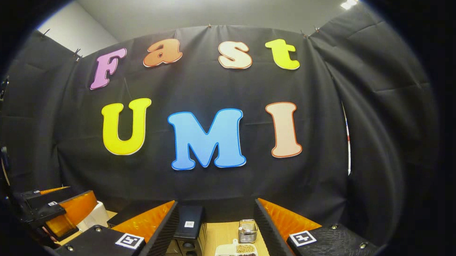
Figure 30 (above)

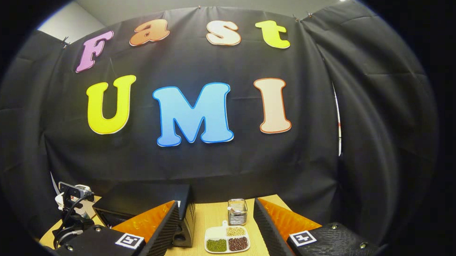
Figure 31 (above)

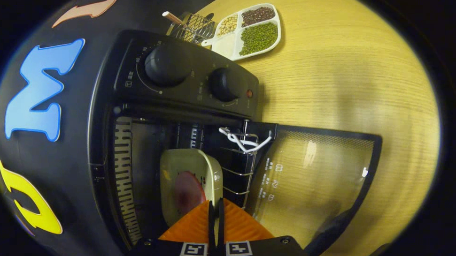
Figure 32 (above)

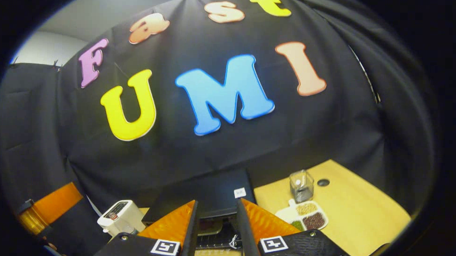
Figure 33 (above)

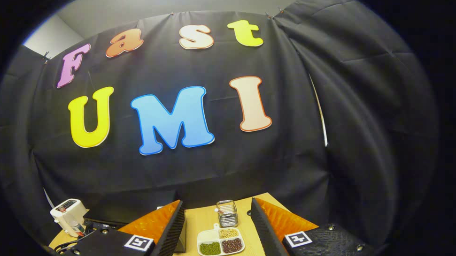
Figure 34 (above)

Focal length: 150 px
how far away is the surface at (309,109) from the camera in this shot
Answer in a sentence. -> It's about 748 mm away.
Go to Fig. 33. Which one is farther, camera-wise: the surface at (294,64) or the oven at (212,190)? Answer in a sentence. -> That's the surface at (294,64).
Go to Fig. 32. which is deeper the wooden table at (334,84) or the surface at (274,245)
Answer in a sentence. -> The wooden table at (334,84) is farther.
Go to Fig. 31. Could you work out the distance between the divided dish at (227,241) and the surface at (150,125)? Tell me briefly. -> About 622 mm, straight-line.
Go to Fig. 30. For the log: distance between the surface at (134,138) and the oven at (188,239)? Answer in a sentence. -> They're about 570 mm apart.
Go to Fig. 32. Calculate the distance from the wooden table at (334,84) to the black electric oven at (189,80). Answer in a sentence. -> I'd say 161 mm.
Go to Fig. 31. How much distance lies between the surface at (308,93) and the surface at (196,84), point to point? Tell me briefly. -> 578 mm or so.
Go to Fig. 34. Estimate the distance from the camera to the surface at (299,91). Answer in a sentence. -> That's 748 mm.
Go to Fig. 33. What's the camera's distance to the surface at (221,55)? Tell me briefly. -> 561 mm from the camera.
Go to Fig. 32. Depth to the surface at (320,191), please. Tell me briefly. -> About 141 mm from the camera.
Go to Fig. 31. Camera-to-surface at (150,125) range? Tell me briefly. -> 609 mm from the camera.
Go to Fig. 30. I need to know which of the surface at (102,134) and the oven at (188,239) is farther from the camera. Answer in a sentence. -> The surface at (102,134) is the more distant one.
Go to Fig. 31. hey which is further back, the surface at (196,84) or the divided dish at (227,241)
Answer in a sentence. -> The farther one is the surface at (196,84).
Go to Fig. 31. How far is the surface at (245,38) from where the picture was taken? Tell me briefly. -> Close to 678 mm.
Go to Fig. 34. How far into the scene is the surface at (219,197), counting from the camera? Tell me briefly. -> About 660 mm.
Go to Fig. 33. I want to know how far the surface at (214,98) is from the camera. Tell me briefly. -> Estimated at 581 mm.
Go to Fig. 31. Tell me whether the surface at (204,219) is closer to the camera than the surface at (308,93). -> Yes
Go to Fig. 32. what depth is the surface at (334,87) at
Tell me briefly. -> Looks like 139 mm.
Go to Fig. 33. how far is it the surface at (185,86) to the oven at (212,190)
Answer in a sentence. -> It comes to 454 mm.
